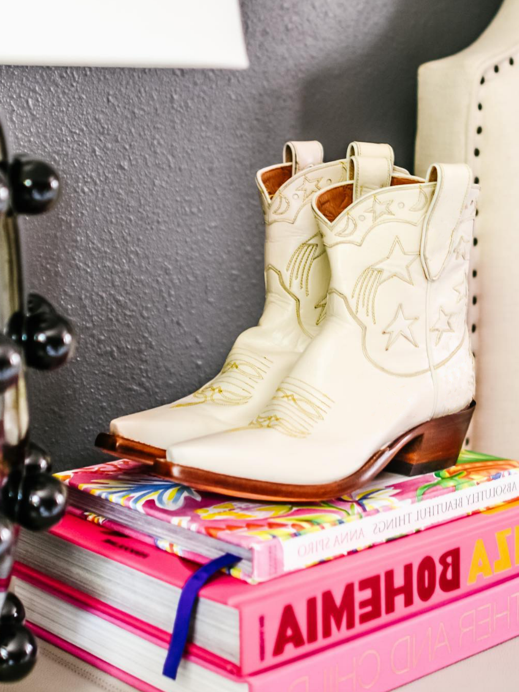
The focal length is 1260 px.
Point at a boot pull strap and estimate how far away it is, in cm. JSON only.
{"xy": [443, 214], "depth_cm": 99.3}
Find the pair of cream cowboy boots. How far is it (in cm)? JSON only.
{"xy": [335, 338], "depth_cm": 98.0}
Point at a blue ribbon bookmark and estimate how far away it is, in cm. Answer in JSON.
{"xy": [188, 611], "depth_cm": 85.5}
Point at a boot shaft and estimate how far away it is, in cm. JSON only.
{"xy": [403, 267], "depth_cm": 99.0}
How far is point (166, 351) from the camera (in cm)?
118.7
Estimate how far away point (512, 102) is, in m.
1.217
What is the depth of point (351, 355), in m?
0.980
